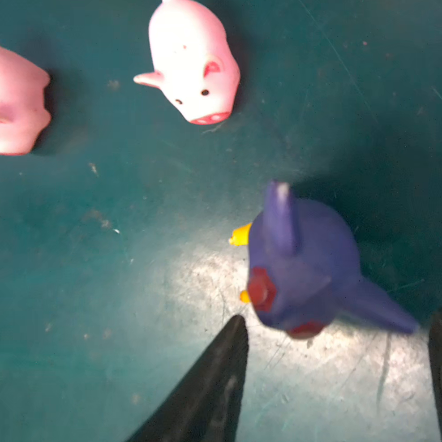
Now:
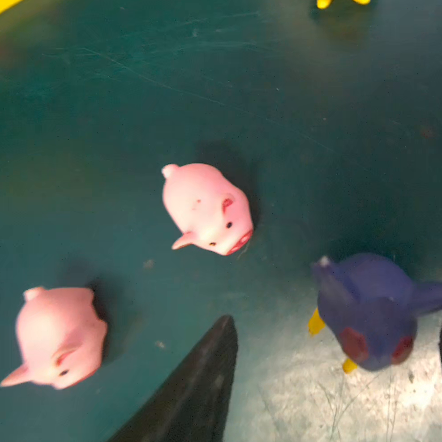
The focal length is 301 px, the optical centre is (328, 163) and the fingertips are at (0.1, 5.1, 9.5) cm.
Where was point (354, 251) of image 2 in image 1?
[321, 199]
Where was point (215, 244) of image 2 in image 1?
[182, 104]
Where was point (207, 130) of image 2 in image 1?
out of view
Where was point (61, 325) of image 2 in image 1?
out of view
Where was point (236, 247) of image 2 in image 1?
[204, 121]
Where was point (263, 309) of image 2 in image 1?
[203, 196]
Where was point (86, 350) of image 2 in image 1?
[17, 129]
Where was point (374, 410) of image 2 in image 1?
[260, 347]
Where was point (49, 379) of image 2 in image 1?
out of view
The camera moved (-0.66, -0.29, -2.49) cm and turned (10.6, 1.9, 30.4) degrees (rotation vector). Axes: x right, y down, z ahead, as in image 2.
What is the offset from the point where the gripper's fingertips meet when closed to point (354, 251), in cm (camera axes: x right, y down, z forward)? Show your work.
Match in image 1: (321, 199)
Lens distortion: small
Corrected for the turn = (321, 199) rotated by (-10.6, -1.9, -30.4) degrees = (346, 256)
Shift in x = 346 - 354 = -8 px, too small to triangulate
Depth by eye ≈ 15.2 cm
Right of the camera ≈ 1.3 cm
Down from the camera ≈ 4.2 cm
Offset = (right, down, depth) - fingertips = (1.3, 4.2, 15.2) - (0.1, 5.1, 9.5) = (1.2, -0.9, 5.7) cm
Between the fingers? no
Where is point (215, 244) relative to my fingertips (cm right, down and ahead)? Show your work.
Match in image 1: (182, 104)
Lens distortion: small
Corrected for the turn = (182, 104) rotated by (-10.6, -1.9, -30.4) degrees = (174, 243)
Shift in x = 174 - 215 = -41 px
Pixels from centre = 174 - 328 = -154 px
Depth = (focal length × move right - pixels from centre × move ahead) / shift = (301 × (-0.66) - (-154) × (-2.49)) / (-41) = (-198.66 - 383.46) / (-41) = -582.12 / (-41) = 14.2 cm
Right of the camera ≈ -5.3 cm
Down from the camera ≈ 3.6 cm
Offset = (right, down, depth) - fingertips = (-5.3, 3.6, 14.2) - (0.1, 5.1, 9.5) = (-5.4, -1.5, 4.7) cm
Between the fingers? no
